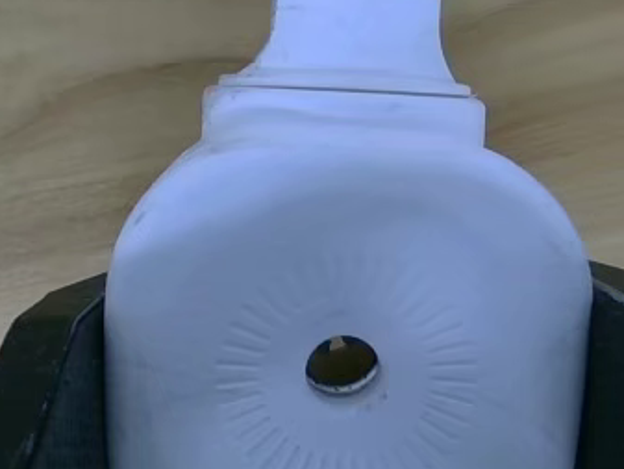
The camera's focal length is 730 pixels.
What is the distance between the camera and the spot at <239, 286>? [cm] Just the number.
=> 8.0
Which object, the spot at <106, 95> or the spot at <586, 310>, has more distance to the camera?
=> spot at <106, 95>
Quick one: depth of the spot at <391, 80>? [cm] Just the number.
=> 8.2
